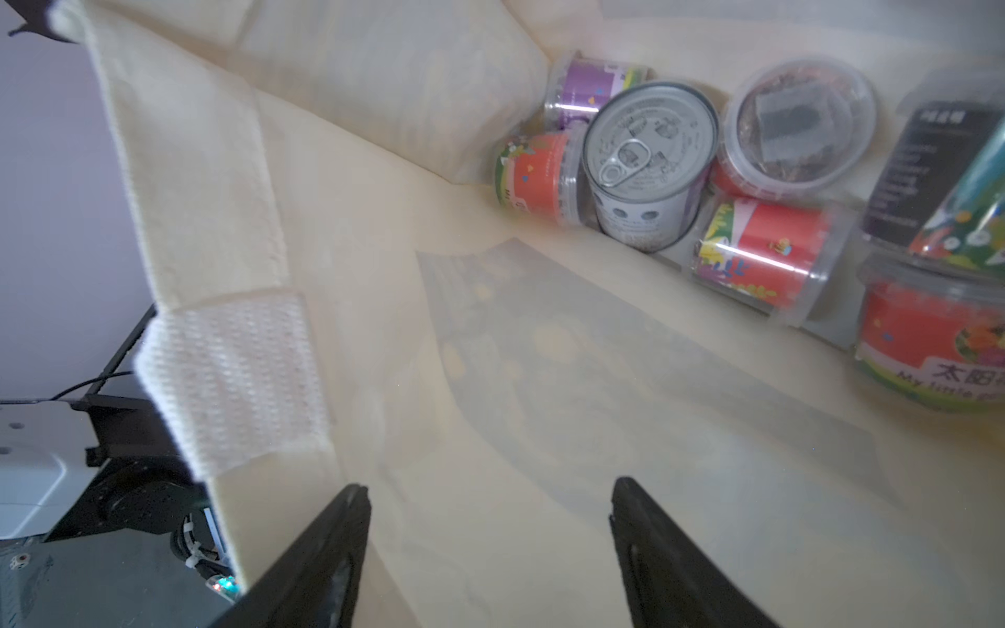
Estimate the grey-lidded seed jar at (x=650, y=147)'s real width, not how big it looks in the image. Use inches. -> 3.0 inches
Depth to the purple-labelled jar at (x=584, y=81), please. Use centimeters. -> 25.5 centimeters
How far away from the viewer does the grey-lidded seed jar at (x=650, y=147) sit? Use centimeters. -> 21.6 centimeters
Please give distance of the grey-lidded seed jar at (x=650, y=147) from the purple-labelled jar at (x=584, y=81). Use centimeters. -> 7.9 centimeters
